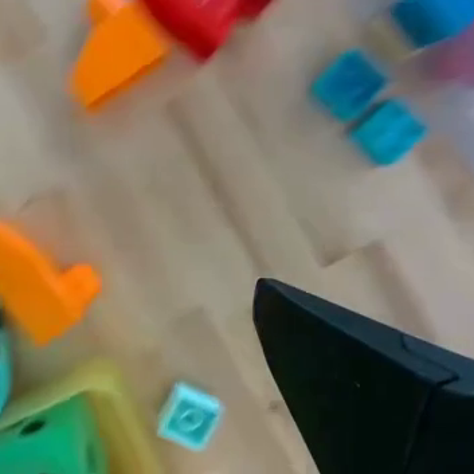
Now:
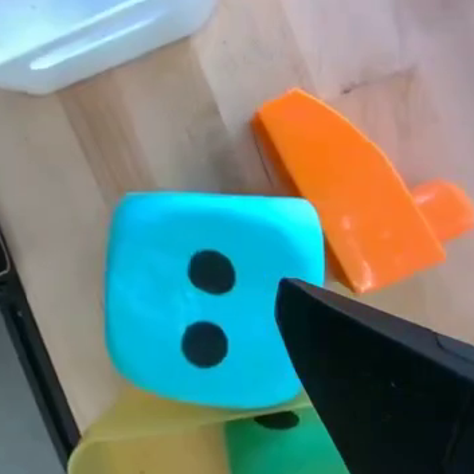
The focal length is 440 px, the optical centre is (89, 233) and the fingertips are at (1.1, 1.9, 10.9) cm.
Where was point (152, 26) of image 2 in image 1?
out of view
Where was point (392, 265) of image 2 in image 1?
[48, 327]
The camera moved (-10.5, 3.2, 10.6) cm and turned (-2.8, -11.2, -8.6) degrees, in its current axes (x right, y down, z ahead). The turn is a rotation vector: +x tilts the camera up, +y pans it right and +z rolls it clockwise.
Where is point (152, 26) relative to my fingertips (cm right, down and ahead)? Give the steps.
In image 1: out of view, so can't triangulate
Estimated depth ~ 19.3 cm
Right of the camera = (x - centre x) * depth / focal length = (152 - 89) * 19.3 / 440 = 2.8 cm
Down from the camera = (y - centre y) * depth / focal length = (26 - 233) * 19.3 / 440 = -9.1 cm
Offset = (right, down, depth) - fingertips = (2.8, -9.1, 19.3) - (1.1, 1.9, 10.9) = (1.7, -11.0, 8.4) cm
Between the fingers? no
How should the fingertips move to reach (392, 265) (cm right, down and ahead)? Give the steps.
In image 1: (48, 327)
Lens distortion: small
Without the rotation = (48, 327) rotated by (2.8, 11.2, 8.6) degrees = (122, 304)
Shift in x = 122 - 392 = -270 px
Pixels from centre = 122 - 89 = 33 px
Depth = (focal length * move right - pixels from centre * move ahead) / shift = (440 * (-10.5) - 33 * 10.6) / (-270) = (-4620 - 349.8) / (-270) = -4969.8 / (-270) = 18.4 cm
Right of the camera ~ 12.9 cm
Down from the camera ~ 1.3 cm
Offset = (right, down, depth) - fingertips = (12.9, 1.3, 18.4) - (1.1, 1.9, 10.9) = (11.8, -0.6, 7.5) cm
Between the fingers? no
